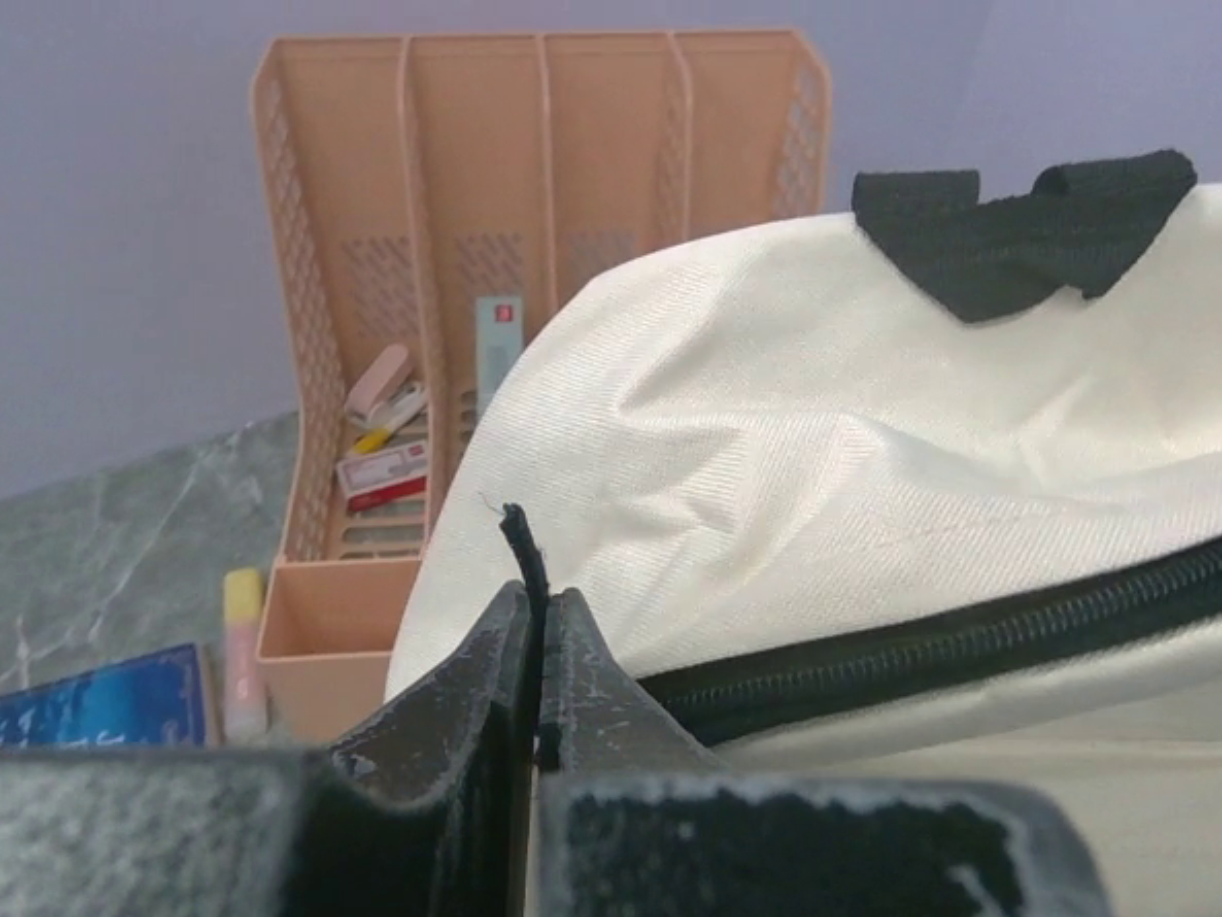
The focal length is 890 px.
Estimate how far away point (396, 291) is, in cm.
66.2
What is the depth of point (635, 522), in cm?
17.3
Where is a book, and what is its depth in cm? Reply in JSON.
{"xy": [132, 701], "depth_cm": 49.7}
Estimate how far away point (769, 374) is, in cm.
18.5
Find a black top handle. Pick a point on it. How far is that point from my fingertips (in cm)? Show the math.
Where the fingertips would meet: at (546, 604), depth ~ 14.9 cm
Black top handle: at (988, 256), depth ~ 19.2 cm
Ahead = object depth - fingertip depth = 19.2 - 14.9 = 4.3 cm
Right of the fingertips ~ 9.4 cm
Down from the fingertips ~ -7.0 cm
Distance = sqrt(ahead**2 + right**2 + down**2) = sqrt(4.3**2 + 9.4**2 + (-7.0)**2) = 12.5 cm
